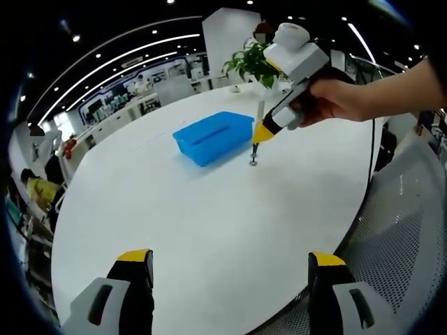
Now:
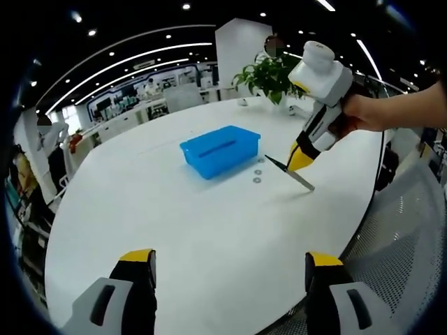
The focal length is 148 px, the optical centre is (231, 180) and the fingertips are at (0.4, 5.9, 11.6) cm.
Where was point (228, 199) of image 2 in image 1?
[224, 185]
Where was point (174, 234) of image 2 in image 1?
[171, 226]
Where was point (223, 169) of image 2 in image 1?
[218, 155]
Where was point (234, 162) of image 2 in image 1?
[229, 147]
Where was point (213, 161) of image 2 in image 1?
[207, 148]
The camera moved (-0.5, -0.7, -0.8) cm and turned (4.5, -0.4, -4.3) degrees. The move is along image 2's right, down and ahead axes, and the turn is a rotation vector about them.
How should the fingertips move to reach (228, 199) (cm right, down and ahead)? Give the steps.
Match in image 1: (224, 185)
Lens distortion: small
Without the rotation = (224, 185) rotated by (-4.5, 0.4, 4.3) degrees = (224, 196)
Disparity in x = 224 - 228 = -4 px, too small to triangulate
Depth ≈ 26.0 cm
Right of the camera = (x - centre x) × depth / focal length = (228 - 231) × 26.0 / 148 = -0.5 cm
Down from the camera = (y - centre y) × depth / focal length = (199 - 180) × 26.0 / 148 = 3.3 cm
From the fingertips = (right, down, depth) - fingertips = (-0.5, 3.3, 26.0) - (0.4, 5.9, 11.6) = (-0.9, -2.6, 14.4) cm
If I closed now, would that point be between the fingertips? no
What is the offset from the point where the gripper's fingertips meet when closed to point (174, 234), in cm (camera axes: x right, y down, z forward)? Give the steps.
Match in image 1: (171, 226)
Lens distortion: small
Without the rotation = (171, 226) rotated by (-4.5, 0.4, 4.3) degrees = (167, 234)
Disparity in x = 167 - 174 = -7 px, too small to triangulate
Depth ≈ 21.1 cm
Right of the camera ≈ -9.1 cm
Down from the camera ≈ 8.5 cm
From the fingertips = (right, down, depth) - fingertips = (-9.1, 8.5, 21.1) - (0.4, 5.9, 11.6) = (-9.5, 2.6, 9.5) cm
If I closed now, would that point be between the fingertips? no
